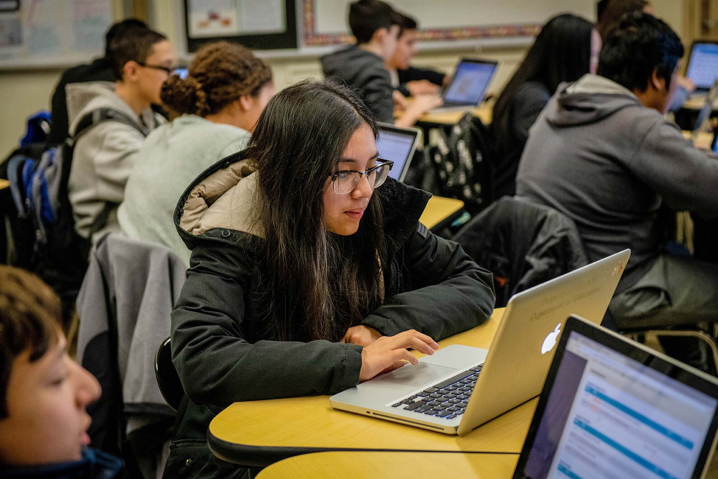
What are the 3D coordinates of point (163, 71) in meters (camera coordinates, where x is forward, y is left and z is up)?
(3.18, 0.81, 0.70)

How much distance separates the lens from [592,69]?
3959 millimetres

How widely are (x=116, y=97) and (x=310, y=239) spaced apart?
6.28 ft

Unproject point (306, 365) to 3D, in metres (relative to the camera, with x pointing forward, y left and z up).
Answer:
(1.17, 0.08, -0.19)

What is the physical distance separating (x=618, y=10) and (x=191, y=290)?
369cm

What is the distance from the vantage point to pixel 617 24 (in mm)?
2408

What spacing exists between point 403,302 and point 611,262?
1.45 feet

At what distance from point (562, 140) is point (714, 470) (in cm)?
102

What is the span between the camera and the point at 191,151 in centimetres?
208

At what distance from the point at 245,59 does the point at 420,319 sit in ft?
4.07

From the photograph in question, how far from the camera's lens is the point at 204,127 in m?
2.12

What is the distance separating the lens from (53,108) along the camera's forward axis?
354 cm

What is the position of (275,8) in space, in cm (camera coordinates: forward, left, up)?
(604, 66, 182)

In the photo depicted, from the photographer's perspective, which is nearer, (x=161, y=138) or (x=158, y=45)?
(x=161, y=138)

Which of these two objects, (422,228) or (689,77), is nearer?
(422,228)

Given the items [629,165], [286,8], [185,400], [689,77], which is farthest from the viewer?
[286,8]

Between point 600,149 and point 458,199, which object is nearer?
point 600,149

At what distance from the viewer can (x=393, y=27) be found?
14.4ft

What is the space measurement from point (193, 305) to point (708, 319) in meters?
1.59

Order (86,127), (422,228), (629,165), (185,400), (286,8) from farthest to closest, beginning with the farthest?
(286,8) → (86,127) → (629,165) → (422,228) → (185,400)

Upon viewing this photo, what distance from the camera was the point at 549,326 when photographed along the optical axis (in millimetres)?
1037

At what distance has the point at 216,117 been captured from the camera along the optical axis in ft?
7.60

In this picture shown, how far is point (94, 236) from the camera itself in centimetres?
267
